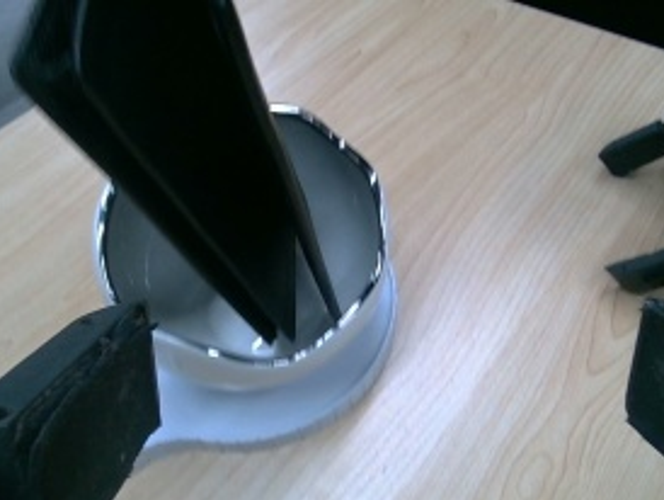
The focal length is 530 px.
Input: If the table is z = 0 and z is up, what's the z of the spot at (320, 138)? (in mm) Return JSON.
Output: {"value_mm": 91}
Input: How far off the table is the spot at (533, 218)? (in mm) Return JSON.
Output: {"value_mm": 0}
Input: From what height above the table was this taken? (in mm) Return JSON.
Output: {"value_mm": 264}
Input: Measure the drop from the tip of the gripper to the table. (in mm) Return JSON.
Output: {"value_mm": 165}
